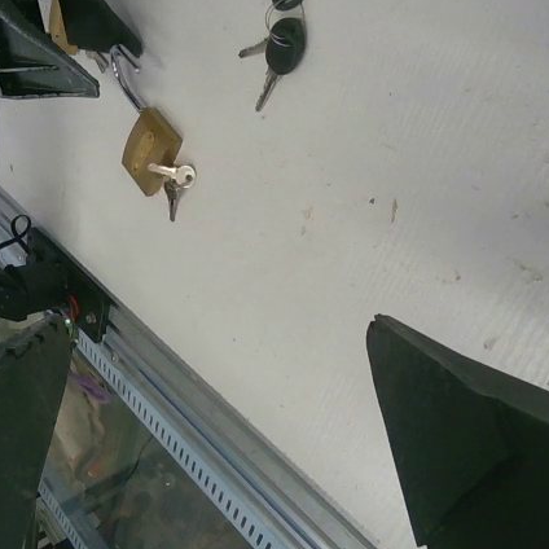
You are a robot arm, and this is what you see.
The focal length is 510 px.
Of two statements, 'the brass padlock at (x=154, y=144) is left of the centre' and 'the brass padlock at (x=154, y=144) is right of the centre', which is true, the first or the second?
the first
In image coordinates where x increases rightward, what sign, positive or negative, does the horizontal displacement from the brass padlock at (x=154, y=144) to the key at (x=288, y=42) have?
positive
